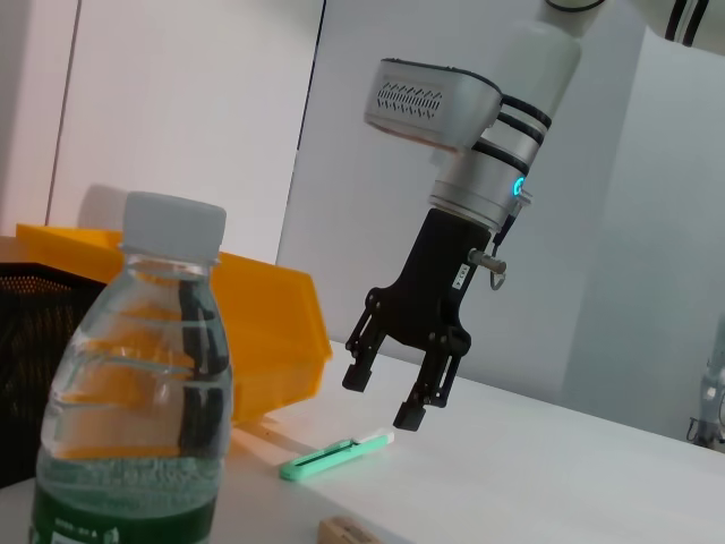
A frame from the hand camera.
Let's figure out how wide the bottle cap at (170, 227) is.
1.9 cm

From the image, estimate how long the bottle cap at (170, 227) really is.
3.1 cm

